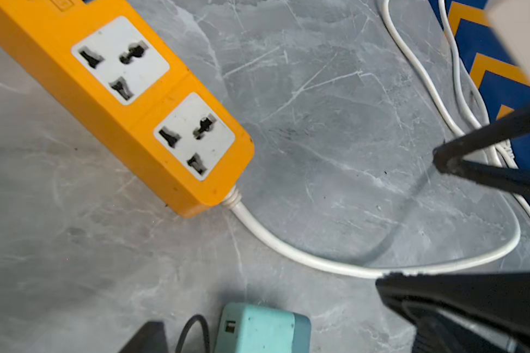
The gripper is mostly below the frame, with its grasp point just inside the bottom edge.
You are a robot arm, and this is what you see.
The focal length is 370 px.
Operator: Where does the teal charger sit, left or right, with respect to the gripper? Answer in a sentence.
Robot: To grasp the teal charger, the jaws have to slide left.
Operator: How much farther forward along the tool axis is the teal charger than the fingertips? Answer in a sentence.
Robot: The approach depth from the fingertips to the teal charger is about 6.1 cm.
